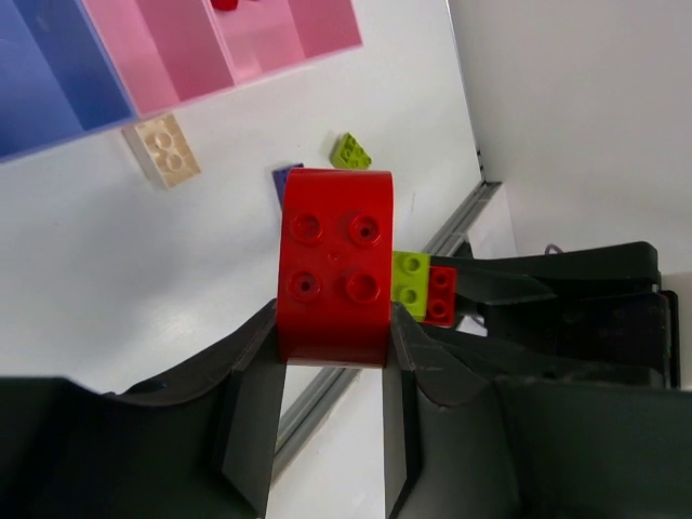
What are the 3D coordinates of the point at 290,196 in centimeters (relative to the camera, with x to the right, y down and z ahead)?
(-1.6, -1.9, 12.3)

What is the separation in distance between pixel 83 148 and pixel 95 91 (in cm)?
5.1

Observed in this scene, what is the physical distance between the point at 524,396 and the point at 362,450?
53.3cm

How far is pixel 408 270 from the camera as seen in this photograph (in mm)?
210

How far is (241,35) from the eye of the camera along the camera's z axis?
35.8 centimetres

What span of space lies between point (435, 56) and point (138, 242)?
0.499m

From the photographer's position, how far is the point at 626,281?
208 millimetres

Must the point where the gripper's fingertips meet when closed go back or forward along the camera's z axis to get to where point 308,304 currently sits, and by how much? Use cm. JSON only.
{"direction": "back", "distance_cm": 3.2}

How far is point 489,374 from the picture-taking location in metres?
0.209

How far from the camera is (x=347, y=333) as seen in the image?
11.8 centimetres

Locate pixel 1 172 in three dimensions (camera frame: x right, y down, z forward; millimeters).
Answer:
(-200, -53, 243)

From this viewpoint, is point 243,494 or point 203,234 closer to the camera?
point 243,494

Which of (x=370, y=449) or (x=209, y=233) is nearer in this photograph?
(x=209, y=233)

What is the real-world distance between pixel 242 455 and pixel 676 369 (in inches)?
8.19

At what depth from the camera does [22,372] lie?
0.841ft

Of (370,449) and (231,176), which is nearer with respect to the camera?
(231,176)

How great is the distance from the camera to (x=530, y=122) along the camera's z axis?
71.9 centimetres

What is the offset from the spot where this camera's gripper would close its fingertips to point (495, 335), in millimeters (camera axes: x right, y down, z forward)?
(99, 28, 114)

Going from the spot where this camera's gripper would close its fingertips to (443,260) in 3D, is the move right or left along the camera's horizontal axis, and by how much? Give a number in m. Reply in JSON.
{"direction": "right", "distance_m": 0.060}

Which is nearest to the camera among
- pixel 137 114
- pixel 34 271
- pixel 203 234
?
pixel 137 114

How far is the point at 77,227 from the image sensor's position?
0.275 m

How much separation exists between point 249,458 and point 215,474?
2.3 cm

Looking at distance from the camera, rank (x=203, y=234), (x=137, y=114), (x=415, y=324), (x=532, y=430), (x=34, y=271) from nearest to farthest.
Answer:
(x=532, y=430), (x=415, y=324), (x=137, y=114), (x=34, y=271), (x=203, y=234)

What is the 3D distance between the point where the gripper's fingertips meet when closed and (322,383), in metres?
0.338

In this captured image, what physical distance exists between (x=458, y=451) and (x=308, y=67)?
0.435 meters

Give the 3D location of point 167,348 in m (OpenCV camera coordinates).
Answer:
(-0.138, 0.066, 0.326)

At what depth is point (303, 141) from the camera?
423 mm
